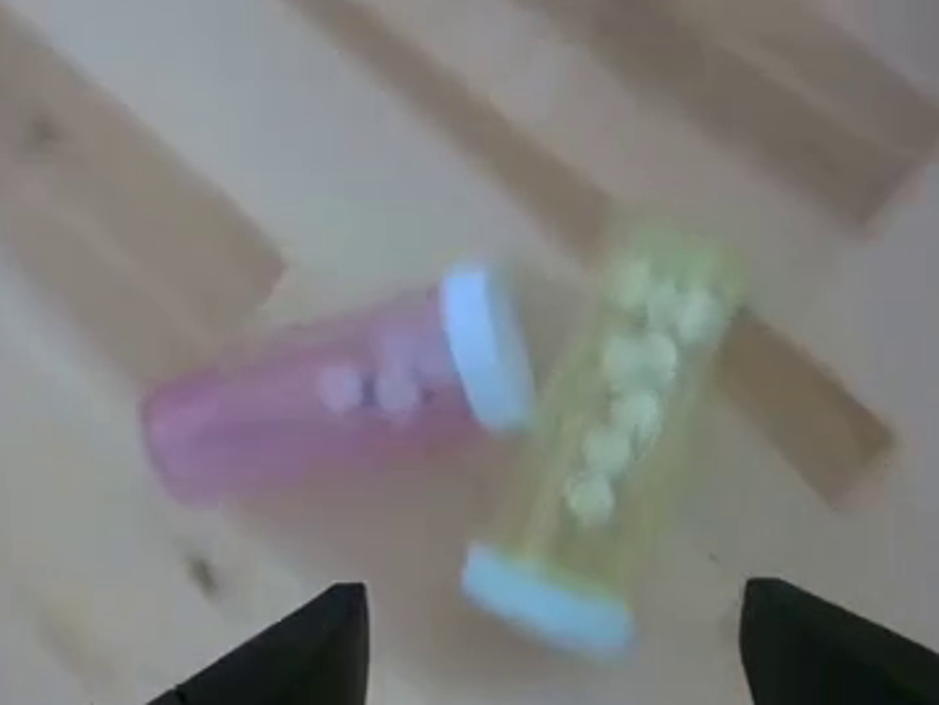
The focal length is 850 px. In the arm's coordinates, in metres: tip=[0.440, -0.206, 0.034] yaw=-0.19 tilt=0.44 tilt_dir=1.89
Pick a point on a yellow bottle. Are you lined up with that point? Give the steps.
Yellow bottle: pixel (612, 438)
Spot straight below the gripper: (566, 609)
Gap right in the picture ≈ 0.005 m
Gap up in the picture ≈ 0.026 m
Picture right, in the arm's axes = (cos(yaw), sin(yaw)) = (cos(-0.19), sin(-0.19)) = (0.982, -0.189)
Picture up, in the arm's axes = (-sin(yaw), cos(yaw)) = (0.189, 0.982)
Move = gap right * picture right + gap up * picture up = 0.005 * (0.982, -0.189) + 0.026 * (0.189, 0.982) = (0.010, 0.025) m
New position = tip + move = (0.440, -0.206) + (0.010, 0.025) = (0.450, -0.181) m
Distance to move = sqrt(0.010^2 + 0.025^2) = 0.027 m
Lined up (within 0.02 m)? 0.027 >= 0.02, so no
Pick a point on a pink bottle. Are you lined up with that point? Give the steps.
Pink bottle: pixel (326, 414)
Spot straight below the gripper: (566, 609)
Gap right in the picture ≈ -0.046 m
Gap up in the picture ≈ 0.032 m
Picture right, in the arm's axes = (cos(yaw), sin(yaw)) = (cos(-0.19), sin(-0.19)) = (0.982, -0.189)
Picture up, in the arm's axes = (-sin(yaw), cos(yaw)) = (0.189, 0.982)
Move = gap right * picture right + gap up * picture up = -0.046 * (0.982, -0.189) + 0.032 * (0.189, 0.982) = (-0.039, 0.040) m
New position = tip + move = (0.440, -0.206) + (-0.039, 0.040) = (0.401, -0.166) m
Distance to move = sqrt((-0.039)^2 + 0.040^2) = 0.056 m
Lined up (within 0.02 m)? 0.056 >= 0.02, so no
